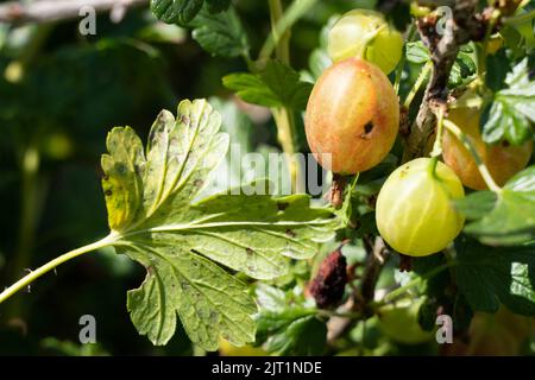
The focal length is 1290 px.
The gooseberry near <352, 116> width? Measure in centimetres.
1.8 cm
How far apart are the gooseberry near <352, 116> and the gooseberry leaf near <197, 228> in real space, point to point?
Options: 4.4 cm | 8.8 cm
4.4 cm
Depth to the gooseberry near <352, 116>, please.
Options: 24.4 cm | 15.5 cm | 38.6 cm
24.4 cm
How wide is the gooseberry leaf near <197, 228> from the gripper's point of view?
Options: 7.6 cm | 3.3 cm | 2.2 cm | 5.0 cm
5.0 cm
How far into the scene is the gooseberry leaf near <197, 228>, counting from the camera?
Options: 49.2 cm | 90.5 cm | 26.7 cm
26.7 cm
